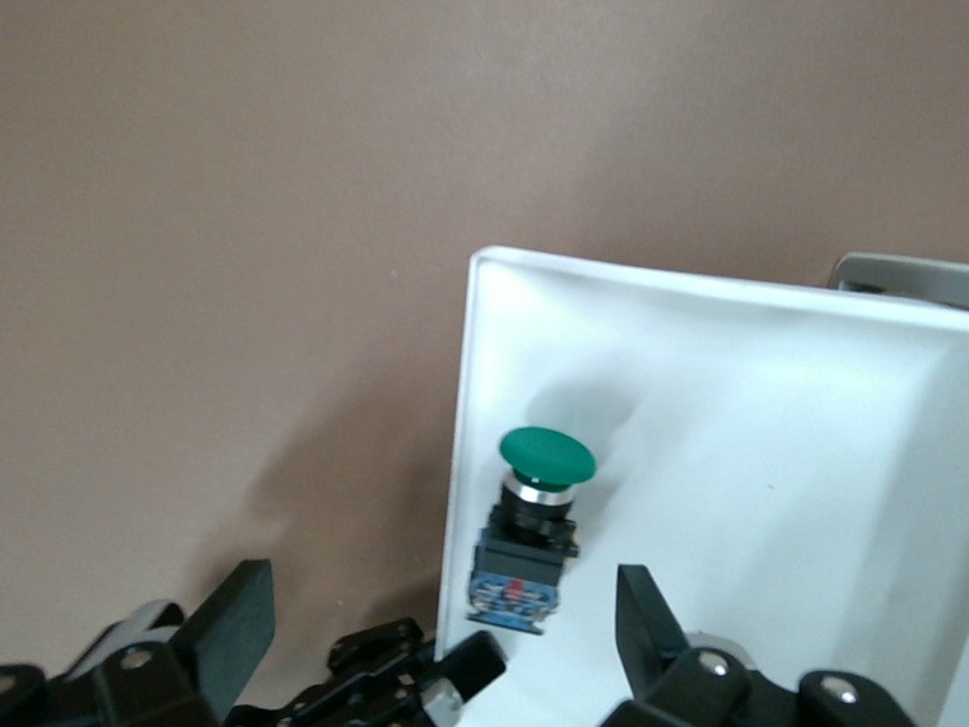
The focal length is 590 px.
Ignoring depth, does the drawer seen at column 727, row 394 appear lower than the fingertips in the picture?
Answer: No.
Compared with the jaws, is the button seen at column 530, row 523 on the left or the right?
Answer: For the button seen at column 530, row 523, it's right.
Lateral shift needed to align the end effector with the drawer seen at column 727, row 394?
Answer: Estimate: 110 millimeters to the right.
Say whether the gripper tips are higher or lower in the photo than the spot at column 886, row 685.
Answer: In the photo, the gripper tips appear higher than the spot at column 886, row 685.
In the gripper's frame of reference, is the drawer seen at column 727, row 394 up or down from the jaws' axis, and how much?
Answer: Jog 39 millimeters up.
